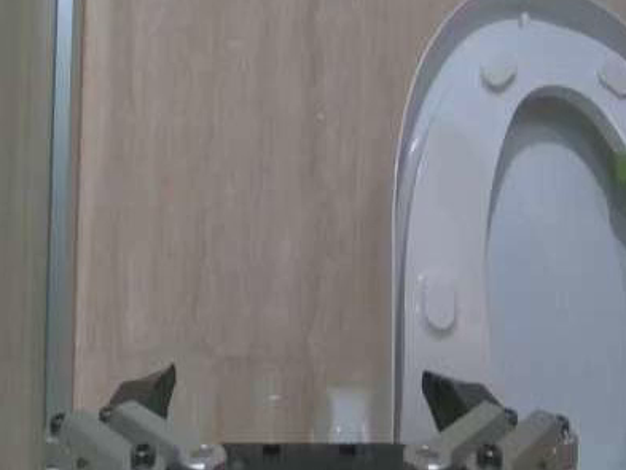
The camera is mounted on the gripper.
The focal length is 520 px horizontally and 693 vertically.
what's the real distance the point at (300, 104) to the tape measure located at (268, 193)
No tape measure in view, so I can't say.

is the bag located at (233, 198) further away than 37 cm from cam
I can't tell, because I don't see any bag.

